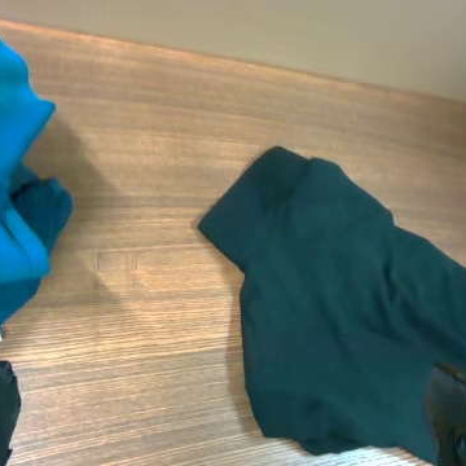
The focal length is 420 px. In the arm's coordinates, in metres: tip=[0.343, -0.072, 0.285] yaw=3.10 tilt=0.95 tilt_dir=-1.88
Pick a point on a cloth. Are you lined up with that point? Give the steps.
Cloth: pixel (366, 308)
Going straight down, the gripper lands at: (97, 419)
Offset right in the image ~ 0.282 m
Offset up in the image ~ 0.123 m
Image right, in the arm's axes = (cos(yaw), sin(yaw)) = (cos(3.10), sin(3.10)) = (-0.999, 0.042)
Image up, in the arm's axes = (-sin(yaw), cos(yaw)) = (-0.042, -0.999)
Move = offset right * image right + offset up * image up = 0.282 * (-0.999, 0.042) + 0.123 * (-0.042, -0.999) = (-0.287, -0.111) m
New position = tip + move = (0.343, -0.072) + (-0.287, -0.111) = (0.056, -0.183) m
Length of the move = sqrt((-0.287)**2 + (-0.111)**2) = 0.308 m
Lined up (within 0.02 m)? 0.308 >= 0.02, so no
